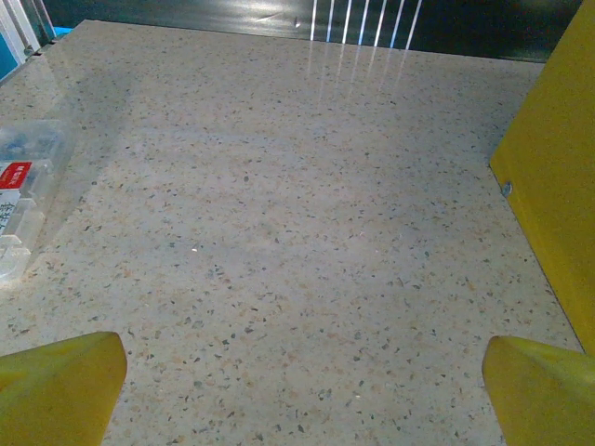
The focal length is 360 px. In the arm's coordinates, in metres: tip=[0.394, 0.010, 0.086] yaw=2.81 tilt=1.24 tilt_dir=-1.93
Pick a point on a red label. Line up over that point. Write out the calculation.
Red label: at (13, 176)
Where the gripper would land: (285, 432)
Offset right in the picture: about -0.166 m
Offset up in the picture: about 0.123 m
Picture right, in the arm's axes = (cos(yaw), sin(yaw)) = (cos(2.81), sin(2.81)) = (-0.946, 0.326)
Picture up, in the arm's axes = (-sin(yaw), cos(yaw)) = (-0.326, -0.946)
Move = offset right * picture right + offset up * picture up = -0.166 * (-0.946, 0.326) + 0.123 * (-0.326, -0.946) = (0.117, -0.170) m
Goal = tip + move = (0.394, 0.010) + (0.117, -0.170) = (0.511, -0.160) m
Length of the move = sqrt(0.117^2 + (-0.170)^2) = 0.206 m
Lined up already (within 0.02 m)? 0.206 >= 0.02, so no
